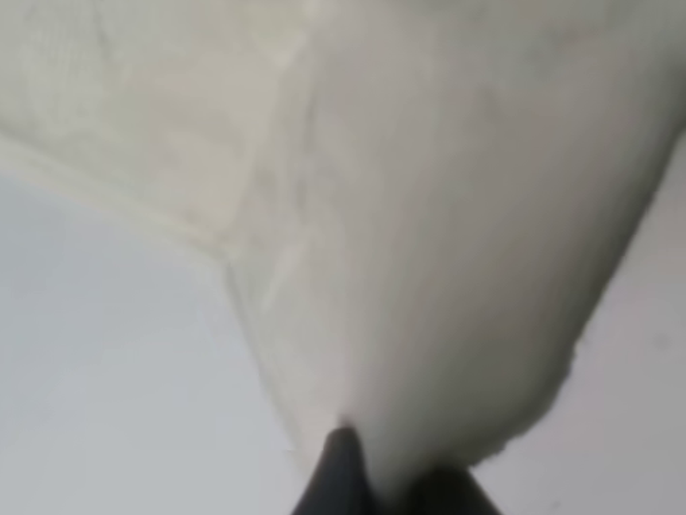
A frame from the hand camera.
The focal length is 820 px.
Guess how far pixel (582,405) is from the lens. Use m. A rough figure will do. 0.20 meters.
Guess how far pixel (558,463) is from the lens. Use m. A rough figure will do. 0.21 meters.
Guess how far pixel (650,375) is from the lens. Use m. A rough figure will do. 0.20 meters.
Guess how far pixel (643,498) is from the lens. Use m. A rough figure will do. 0.21 meters.
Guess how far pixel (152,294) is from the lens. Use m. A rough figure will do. 0.22 meters.
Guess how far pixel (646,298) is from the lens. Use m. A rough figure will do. 0.19 meters.
